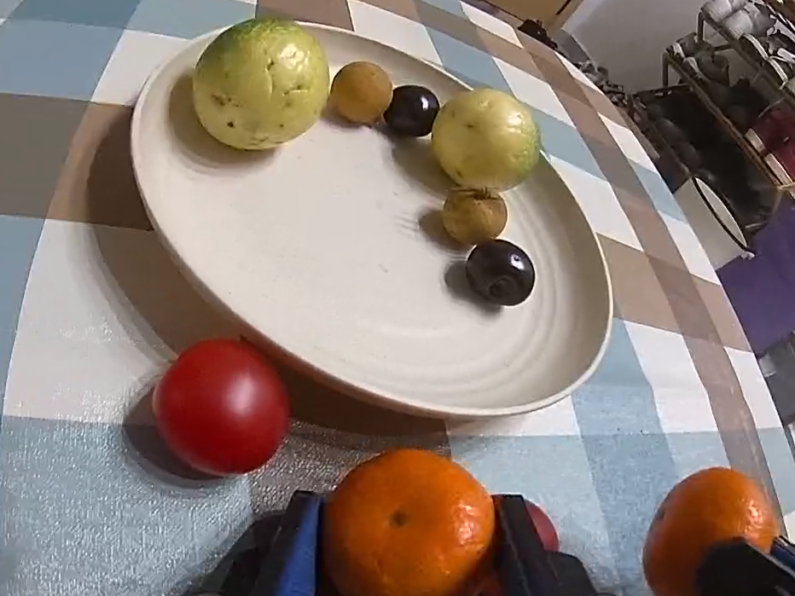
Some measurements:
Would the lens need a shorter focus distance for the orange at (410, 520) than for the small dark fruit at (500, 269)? yes
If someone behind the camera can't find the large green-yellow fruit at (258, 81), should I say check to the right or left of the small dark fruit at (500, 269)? left
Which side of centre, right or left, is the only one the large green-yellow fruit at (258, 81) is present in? left
